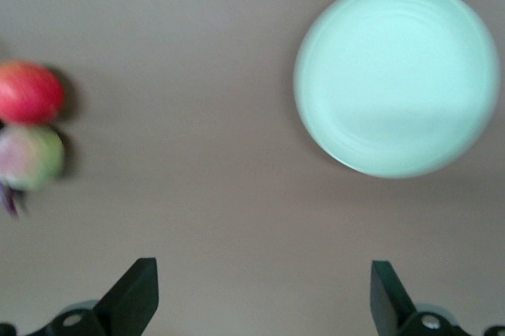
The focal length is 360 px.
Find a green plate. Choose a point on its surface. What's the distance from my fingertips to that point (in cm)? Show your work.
Where the fingertips would meet: pixel (267, 268), depth ≈ 16.4 cm
Green plate: pixel (396, 79), depth ≈ 43.1 cm
Forward = object depth − fingertip depth = 43.1 − 16.4 = 26.7 cm
Right of the fingertips ≈ 13.5 cm
Down from the fingertips ≈ -12.8 cm
Straight-line distance = √(forward² + right² + down²) = √(26.7² + 13.5² + (-12.8)²) = 32.5 cm
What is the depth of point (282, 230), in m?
0.488
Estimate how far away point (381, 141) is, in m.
0.447
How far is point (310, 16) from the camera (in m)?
0.427
